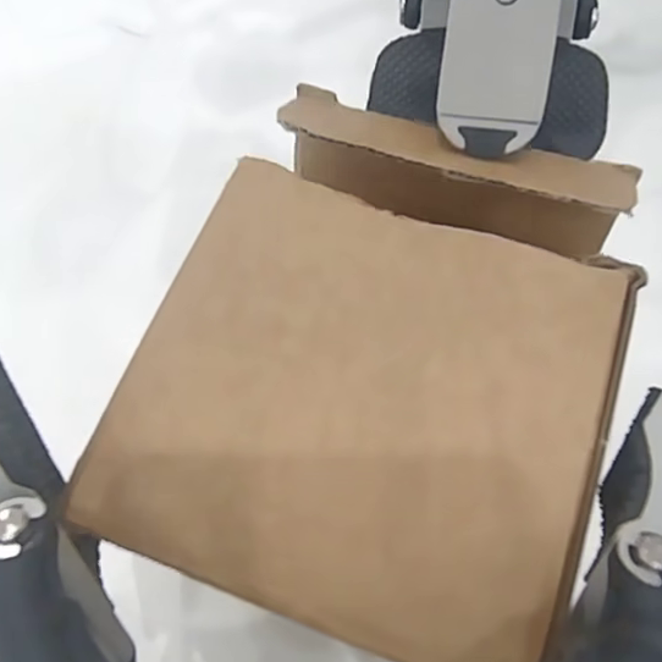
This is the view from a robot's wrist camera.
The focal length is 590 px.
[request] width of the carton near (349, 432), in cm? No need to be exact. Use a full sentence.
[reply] The estimated width of the carton near (349, 432) is 8 cm.
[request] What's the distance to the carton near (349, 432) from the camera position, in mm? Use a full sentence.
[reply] The carton near (349, 432) sits 99 mm from the camera.
